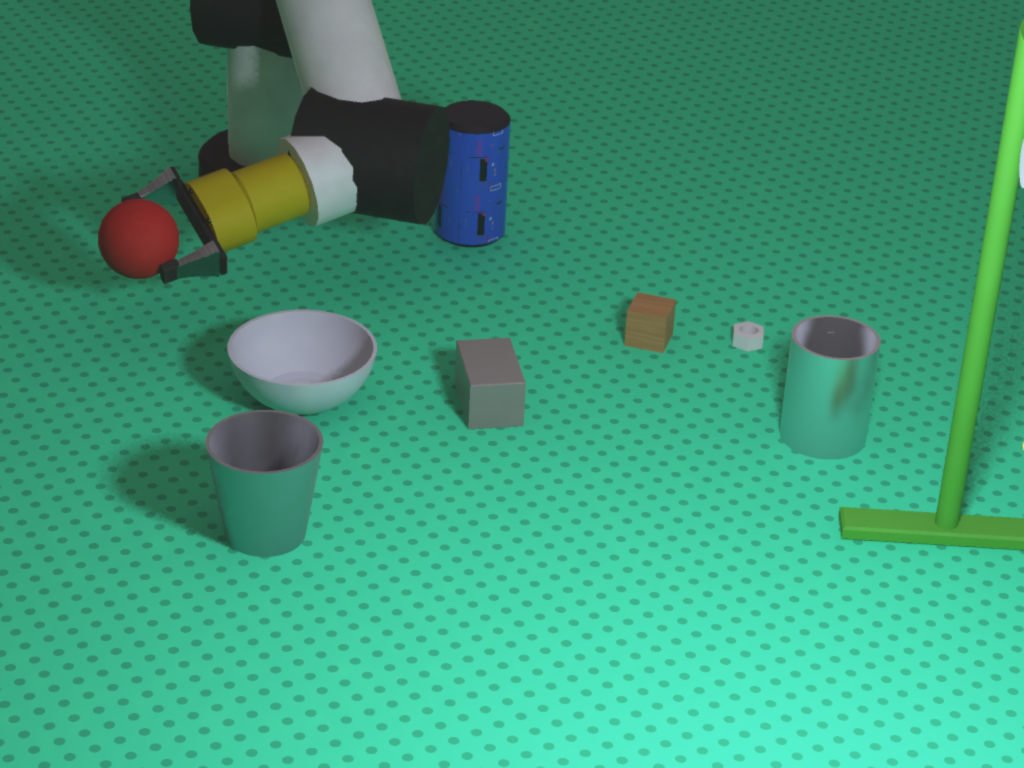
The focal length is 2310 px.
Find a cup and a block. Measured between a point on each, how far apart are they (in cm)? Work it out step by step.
Cup: at (264, 497), depth: about 167.1 cm
Block: at (650, 322), depth: about 197.7 cm
Gap in the image plane: about 32.6 cm
Depth gap = 197.7 - 167.1 = 30.6 cm
Straight-line distance = sqrt(gap in the image plane^2 + depth gap^2) = sqrt(32.6^2 + 30.6^2) = 44.7 cm
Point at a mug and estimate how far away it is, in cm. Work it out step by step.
Position in the image: (829, 386)
Edge pixels: (818, 458), (839, 316)
Apparent span = sqrt((839 - 818)^2 + (458 - 316)^2) = 144 px
True span: about 11.7 cm
Distance = focal length * true span / apparent span = 2310 * 11.7 / 144 = 187.7 cm
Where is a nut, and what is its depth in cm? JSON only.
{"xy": [748, 336], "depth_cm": 199.2}
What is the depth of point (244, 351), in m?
1.900
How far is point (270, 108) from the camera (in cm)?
214.2
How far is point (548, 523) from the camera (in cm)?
176.3
